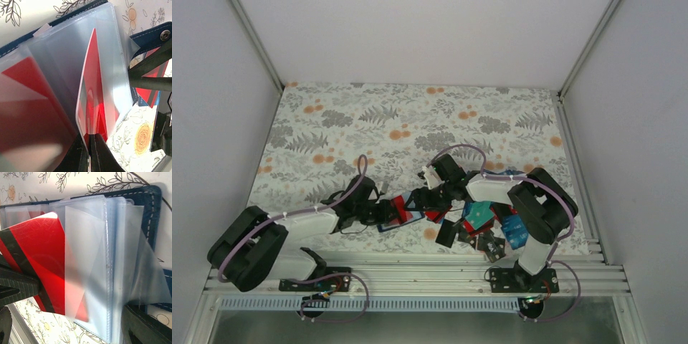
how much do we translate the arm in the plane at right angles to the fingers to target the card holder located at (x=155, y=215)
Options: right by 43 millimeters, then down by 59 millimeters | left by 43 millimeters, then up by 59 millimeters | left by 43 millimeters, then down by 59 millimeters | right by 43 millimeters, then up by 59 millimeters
right by 43 millimeters, then up by 59 millimeters
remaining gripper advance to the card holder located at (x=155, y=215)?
8 millimeters
